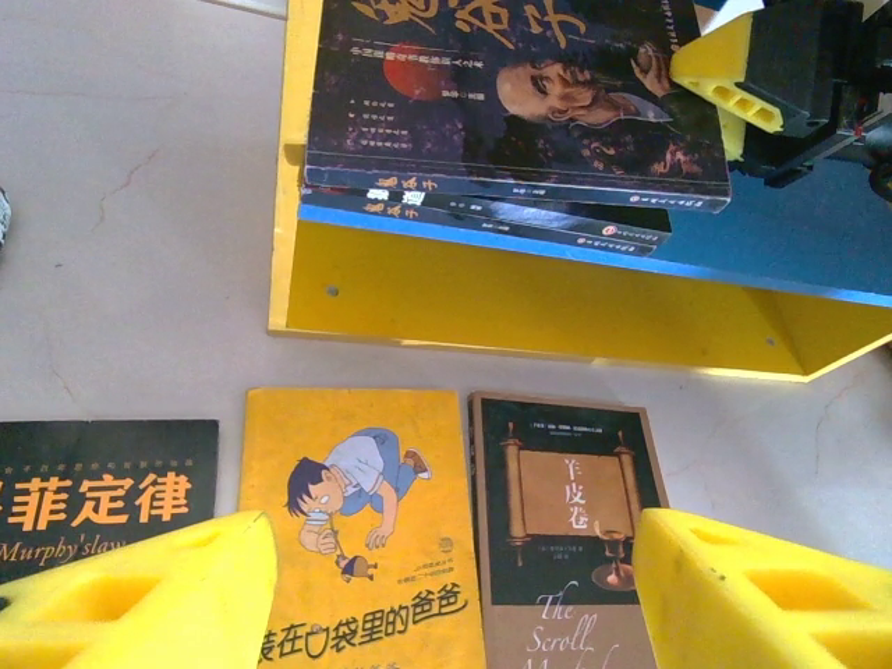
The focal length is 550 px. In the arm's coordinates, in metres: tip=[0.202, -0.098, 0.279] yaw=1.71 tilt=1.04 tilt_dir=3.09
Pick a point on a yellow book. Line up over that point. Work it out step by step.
Yellow book: at (356, 521)
Where the gripper would land: (311, 633)
Offset right in the image ≈ 0.019 m
Offset up in the image ≈ 0.061 m
Image right, in the arm's axes = (cos(yaw), sin(yaw)) = (cos(1.71), sin(1.71)) = (-0.139, 0.990)
Image up, in the arm's axes = (-sin(yaw), cos(yaw)) = (-0.990, -0.139)
Move = offset right × image right + offset up × image up = 0.019 × (-0.139, 0.990) + 0.061 × (-0.990, -0.139) = (-0.063, 0.010) m
Goal = tip + move = (0.202, -0.098) + (-0.063, 0.010) = (0.139, -0.088) m
Length of the move = √((-0.063)² + 0.010²) = 0.064 m
Lined up already (within 0.02 m)? 0.064 ≥ 0.02, so no
